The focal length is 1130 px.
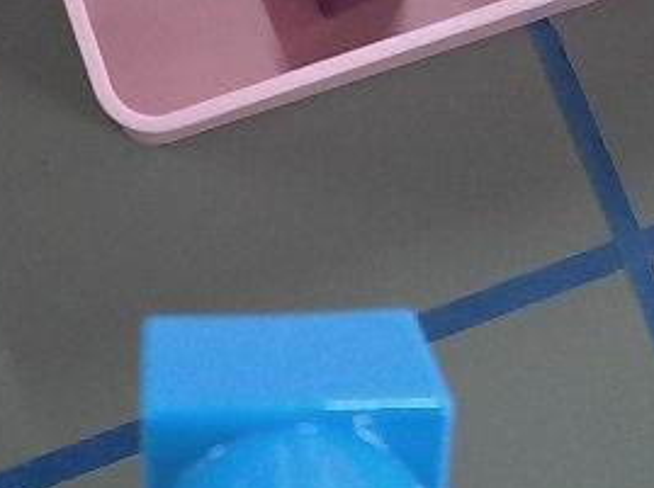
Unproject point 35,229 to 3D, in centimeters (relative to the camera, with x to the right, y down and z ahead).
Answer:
(-9.2, -0.4, 35.1)

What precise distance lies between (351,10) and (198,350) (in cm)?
24.8

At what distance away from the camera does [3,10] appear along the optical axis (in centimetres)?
35.2

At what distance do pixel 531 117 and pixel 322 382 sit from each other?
26.0 cm

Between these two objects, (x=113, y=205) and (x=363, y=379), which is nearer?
(x=363, y=379)

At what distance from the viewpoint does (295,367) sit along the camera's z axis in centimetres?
14.1

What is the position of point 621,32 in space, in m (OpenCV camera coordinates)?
(0.098, -0.071, 0.390)

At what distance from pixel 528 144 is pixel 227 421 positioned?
0.266 metres

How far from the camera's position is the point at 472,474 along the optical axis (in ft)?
1.228

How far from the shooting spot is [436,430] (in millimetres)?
138

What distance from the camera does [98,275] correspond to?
0.354 meters

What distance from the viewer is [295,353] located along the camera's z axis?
144 mm

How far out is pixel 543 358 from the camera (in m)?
0.380

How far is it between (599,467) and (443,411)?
0.851ft

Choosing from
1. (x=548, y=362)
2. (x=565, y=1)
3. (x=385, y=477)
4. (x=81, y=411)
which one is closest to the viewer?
(x=385, y=477)

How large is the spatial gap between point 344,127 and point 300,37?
0.108ft

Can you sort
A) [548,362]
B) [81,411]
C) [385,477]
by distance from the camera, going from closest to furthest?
1. [385,477]
2. [81,411]
3. [548,362]

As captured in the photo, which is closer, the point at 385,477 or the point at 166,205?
the point at 385,477

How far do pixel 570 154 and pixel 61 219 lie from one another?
0.552 feet

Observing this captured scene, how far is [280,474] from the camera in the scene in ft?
0.420

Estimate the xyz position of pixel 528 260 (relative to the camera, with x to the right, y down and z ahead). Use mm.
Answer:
(65, 5, 381)

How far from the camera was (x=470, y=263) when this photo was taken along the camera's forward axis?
37.7 centimetres

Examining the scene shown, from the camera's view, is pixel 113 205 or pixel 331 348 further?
pixel 113 205
